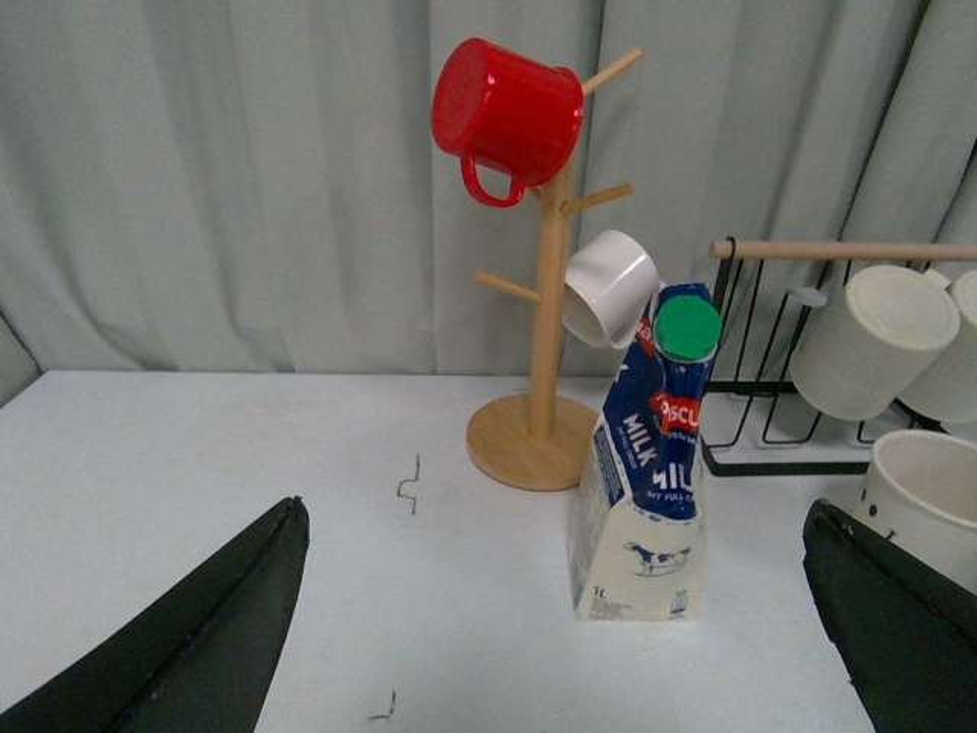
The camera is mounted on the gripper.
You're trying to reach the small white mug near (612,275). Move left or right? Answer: Right.
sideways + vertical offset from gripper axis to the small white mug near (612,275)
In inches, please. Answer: Right by 3.3 inches, down by 3.7 inches.
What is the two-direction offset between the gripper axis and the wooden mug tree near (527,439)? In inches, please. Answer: Right by 1.0 inches, down by 9.3 inches.
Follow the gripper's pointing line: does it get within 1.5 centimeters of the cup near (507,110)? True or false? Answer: False.
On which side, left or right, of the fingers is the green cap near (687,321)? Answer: Right.
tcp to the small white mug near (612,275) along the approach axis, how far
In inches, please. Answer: Approximately 14.1 inches.
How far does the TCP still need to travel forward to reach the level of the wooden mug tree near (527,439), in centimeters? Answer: Approximately 34.4 centimeters.
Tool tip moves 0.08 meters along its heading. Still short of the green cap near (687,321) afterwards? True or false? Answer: True.
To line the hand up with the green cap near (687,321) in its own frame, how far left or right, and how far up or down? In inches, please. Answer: Right by 3.4 inches, down by 2.1 inches.
